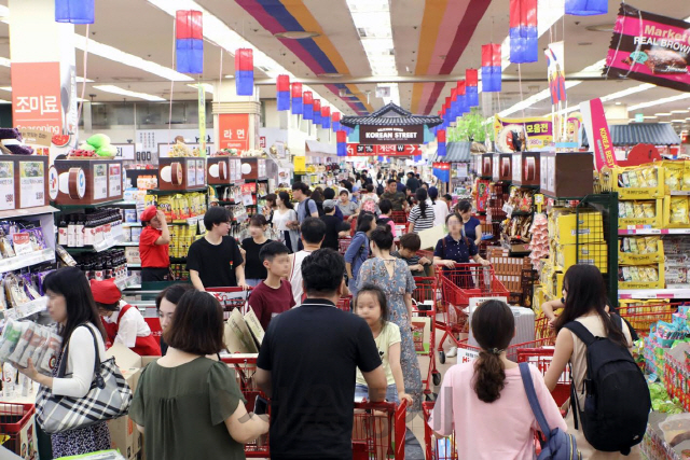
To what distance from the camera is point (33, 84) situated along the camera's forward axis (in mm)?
10820

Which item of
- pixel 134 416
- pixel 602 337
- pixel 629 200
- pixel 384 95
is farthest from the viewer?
pixel 384 95

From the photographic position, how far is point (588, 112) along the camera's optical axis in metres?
7.13

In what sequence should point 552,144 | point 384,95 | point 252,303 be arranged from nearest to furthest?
point 252,303 < point 552,144 < point 384,95

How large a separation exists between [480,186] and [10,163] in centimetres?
993

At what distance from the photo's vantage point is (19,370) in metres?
3.25

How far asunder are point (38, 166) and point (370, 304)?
2754 millimetres

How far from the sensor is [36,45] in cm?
1089

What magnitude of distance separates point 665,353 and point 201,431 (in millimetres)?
3006

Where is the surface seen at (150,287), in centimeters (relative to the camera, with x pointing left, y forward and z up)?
(202, 789, -59)

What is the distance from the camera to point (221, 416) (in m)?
2.71

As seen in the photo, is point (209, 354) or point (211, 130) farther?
point (211, 130)

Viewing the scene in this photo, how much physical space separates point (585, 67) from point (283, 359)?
2170 cm

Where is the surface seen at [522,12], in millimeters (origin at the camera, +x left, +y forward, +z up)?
(-2144, 9203, 2633)

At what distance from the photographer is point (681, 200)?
6.30 meters

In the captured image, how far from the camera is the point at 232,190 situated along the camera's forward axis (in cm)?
1171

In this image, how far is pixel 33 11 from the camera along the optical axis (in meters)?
11.0

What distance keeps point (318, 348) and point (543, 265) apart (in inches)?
203

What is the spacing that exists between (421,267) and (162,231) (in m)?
2.71

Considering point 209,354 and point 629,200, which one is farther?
point 629,200

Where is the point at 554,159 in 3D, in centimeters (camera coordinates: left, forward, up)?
(-182, 661, 61)

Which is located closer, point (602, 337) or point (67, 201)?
point (602, 337)

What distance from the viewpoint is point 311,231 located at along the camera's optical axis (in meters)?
5.65
